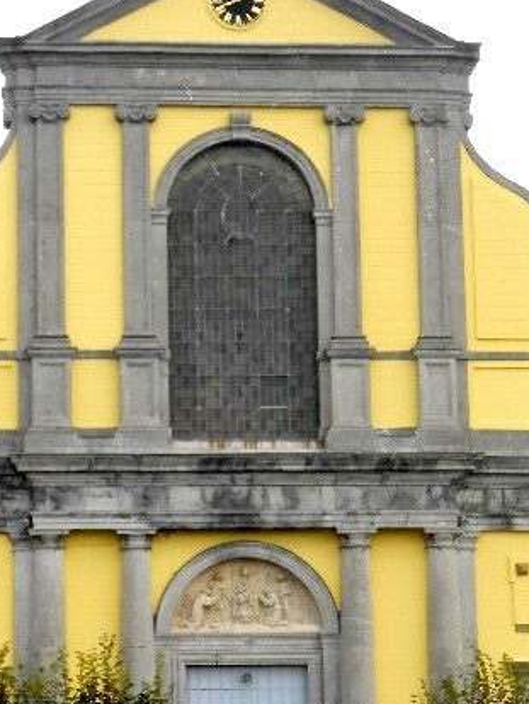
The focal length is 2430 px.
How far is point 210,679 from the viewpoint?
35.3 m

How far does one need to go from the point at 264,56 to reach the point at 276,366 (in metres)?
4.68

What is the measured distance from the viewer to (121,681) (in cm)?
3216

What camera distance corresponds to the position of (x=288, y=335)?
119 feet

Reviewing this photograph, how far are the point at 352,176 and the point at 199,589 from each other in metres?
6.60

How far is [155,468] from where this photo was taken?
3494 centimetres

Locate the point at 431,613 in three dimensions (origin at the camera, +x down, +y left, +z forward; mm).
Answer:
(3775, -2410, 35147)

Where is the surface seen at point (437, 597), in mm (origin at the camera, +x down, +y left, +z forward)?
(3550, -2506, 35119)

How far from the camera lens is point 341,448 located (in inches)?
1393

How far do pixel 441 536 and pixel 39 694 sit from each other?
7.50m

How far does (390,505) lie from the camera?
35.3m

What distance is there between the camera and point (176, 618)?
35.3 metres

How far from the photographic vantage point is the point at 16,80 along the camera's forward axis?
36.3 metres

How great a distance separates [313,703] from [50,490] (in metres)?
4.92

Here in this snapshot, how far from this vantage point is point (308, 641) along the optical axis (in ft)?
116

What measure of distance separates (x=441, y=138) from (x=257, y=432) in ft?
17.4

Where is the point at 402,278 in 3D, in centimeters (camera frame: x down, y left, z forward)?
(-110, -206, 3635)

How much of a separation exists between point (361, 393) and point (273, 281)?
217 cm
